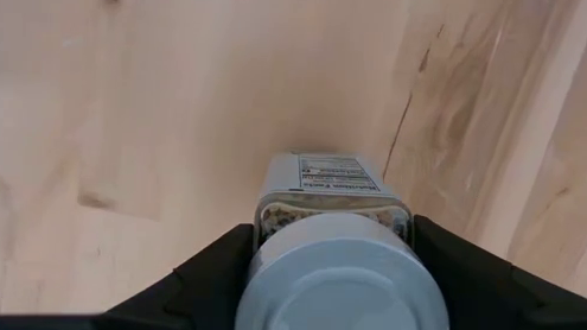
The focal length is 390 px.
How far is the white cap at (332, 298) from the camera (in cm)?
7.8
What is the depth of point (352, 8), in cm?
17.1
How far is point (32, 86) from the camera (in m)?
0.170
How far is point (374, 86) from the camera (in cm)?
18.1
